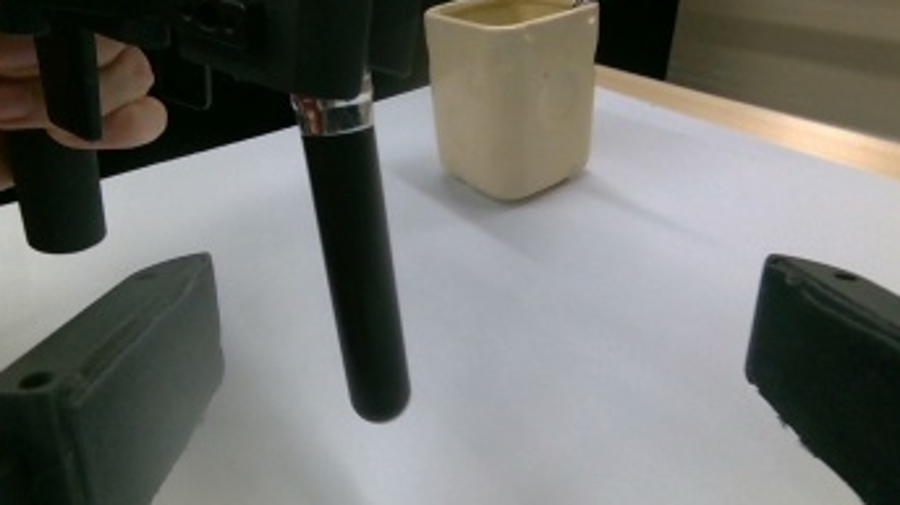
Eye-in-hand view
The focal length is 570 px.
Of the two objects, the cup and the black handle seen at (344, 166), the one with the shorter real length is the black handle.
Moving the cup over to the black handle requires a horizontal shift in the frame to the left.
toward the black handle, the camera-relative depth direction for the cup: closer
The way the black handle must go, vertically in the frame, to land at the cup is up.
